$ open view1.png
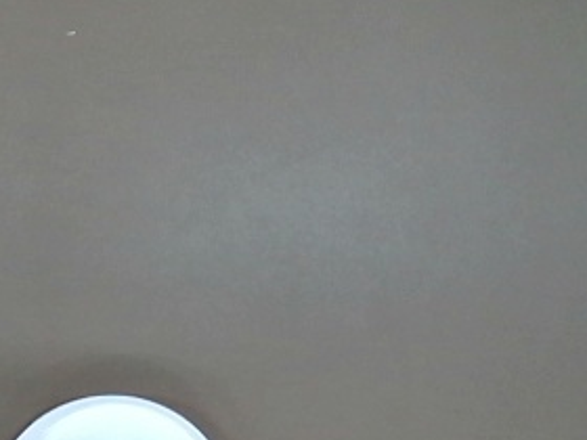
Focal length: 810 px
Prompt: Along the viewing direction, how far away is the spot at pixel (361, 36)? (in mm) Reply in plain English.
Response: I'd estimate 651 mm.

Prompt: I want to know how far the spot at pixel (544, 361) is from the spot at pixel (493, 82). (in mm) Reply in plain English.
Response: 221 mm

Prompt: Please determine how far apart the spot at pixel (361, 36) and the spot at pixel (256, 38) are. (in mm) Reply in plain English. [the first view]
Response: Close to 81 mm.

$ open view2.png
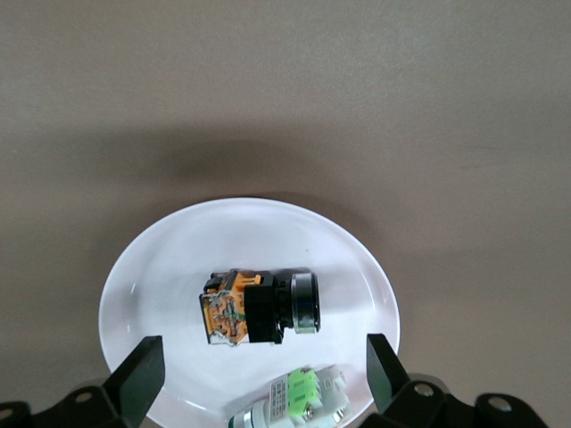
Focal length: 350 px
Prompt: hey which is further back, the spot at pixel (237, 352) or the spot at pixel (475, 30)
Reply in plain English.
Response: It would be the spot at pixel (237, 352).

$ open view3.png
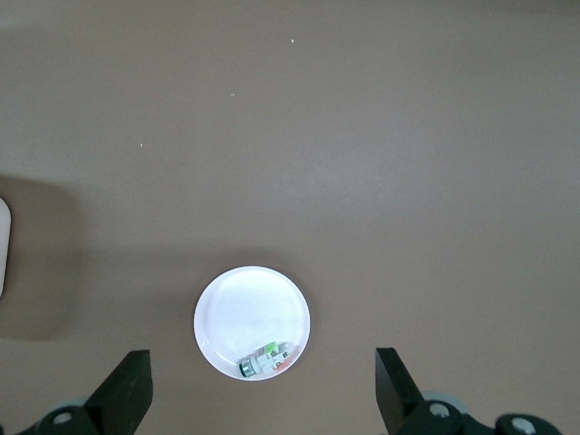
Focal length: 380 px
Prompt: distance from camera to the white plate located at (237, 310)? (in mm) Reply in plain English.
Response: It's about 620 mm away.

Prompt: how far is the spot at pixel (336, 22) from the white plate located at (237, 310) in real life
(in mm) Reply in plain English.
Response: Roughly 495 mm.

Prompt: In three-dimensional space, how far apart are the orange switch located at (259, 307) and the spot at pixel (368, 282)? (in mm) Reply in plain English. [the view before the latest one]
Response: approx 71 mm

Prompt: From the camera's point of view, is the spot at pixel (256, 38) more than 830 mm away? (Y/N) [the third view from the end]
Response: N.

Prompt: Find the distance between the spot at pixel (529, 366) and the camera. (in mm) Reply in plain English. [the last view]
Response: Somewhere near 642 mm.

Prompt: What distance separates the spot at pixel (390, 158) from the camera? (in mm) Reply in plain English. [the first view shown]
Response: Its depth is about 649 mm.

